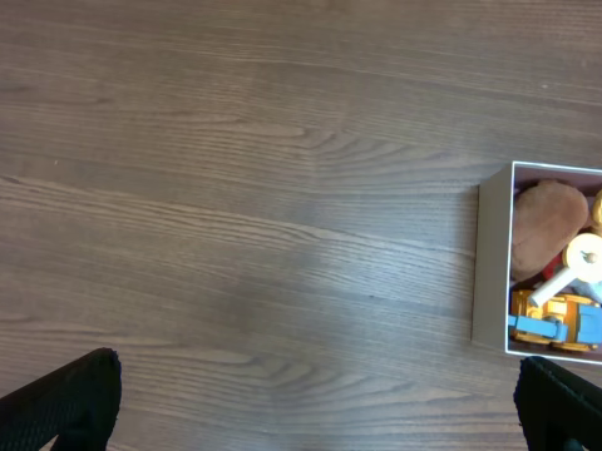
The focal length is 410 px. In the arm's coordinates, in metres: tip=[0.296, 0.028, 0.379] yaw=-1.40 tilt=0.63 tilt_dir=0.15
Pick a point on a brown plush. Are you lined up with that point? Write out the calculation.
Brown plush: at (549, 218)
Going straight down, the gripper lands at: (314, 313)
Error right in the picture ≈ 0.242 m
Error up in the picture ≈ 0.101 m
Picture right, in the arm's axes = (cos(yaw), sin(yaw)) = (cos(-1.40), sin(-1.40)) = (0.170, -0.985)
Picture up, in the arm's axes = (-sin(yaw), cos(yaw)) = (0.985, 0.170)
Move = error right × picture right + error up × picture up = 0.242 × (0.170, -0.985) + 0.101 × (0.985, 0.170) = (0.141, -0.221) m
Goal = tip + move = (0.296, 0.028) + (0.141, -0.221) = (0.437, -0.193) m
Distance to move = √(0.141² + (-0.221)²) = 0.262 m
Lined up (within 0.02 m)? 0.262 ≥ 0.02, so no
